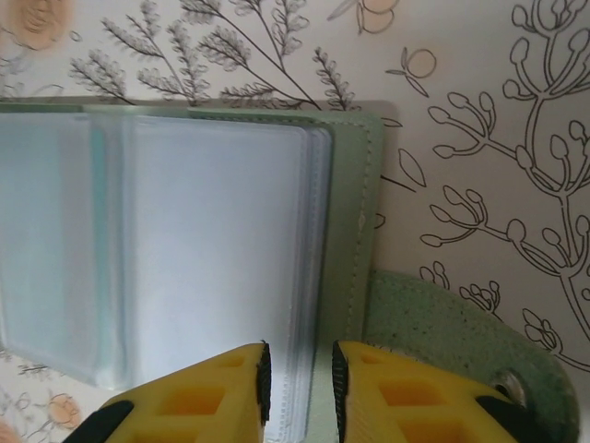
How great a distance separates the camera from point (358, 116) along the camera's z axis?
0.312 feet

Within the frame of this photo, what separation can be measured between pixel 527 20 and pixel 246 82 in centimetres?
7.1

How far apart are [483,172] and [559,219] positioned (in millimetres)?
20

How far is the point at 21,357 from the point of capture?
158 millimetres

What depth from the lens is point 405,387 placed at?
71 millimetres

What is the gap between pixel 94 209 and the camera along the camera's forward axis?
4.75 inches

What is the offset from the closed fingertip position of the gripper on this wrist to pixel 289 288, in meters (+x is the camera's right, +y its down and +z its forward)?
(-0.003, -0.017, 0.009)

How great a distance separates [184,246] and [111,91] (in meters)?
0.060

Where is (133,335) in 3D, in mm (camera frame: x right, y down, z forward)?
(-58, 40, 126)

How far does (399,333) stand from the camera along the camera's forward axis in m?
0.099

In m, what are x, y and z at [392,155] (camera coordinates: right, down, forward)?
(0.025, -0.017, 0.095)

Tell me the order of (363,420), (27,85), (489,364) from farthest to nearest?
(27,85) → (489,364) → (363,420)

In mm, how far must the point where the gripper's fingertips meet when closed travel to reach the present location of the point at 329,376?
17

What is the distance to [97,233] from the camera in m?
0.122

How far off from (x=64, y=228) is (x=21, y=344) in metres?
0.063

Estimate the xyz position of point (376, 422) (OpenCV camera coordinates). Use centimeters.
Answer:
(1.2, 3.1, 5.6)

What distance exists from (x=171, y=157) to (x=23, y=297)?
0.306 ft

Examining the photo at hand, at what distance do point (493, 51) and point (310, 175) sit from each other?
5.2 cm

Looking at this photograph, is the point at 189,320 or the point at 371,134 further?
the point at 189,320

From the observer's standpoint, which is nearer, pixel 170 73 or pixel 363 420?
pixel 363 420

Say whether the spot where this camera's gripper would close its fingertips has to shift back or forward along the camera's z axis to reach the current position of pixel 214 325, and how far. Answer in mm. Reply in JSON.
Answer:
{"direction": "forward", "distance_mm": 20}

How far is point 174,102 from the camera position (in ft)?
0.373

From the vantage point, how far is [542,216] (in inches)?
3.36

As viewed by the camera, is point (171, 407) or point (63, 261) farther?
point (63, 261)

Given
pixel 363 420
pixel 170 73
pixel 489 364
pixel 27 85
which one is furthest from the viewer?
pixel 27 85

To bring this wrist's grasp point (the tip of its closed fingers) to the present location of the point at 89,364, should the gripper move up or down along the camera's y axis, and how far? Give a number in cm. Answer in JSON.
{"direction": "down", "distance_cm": 1.8}

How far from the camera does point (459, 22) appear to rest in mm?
85
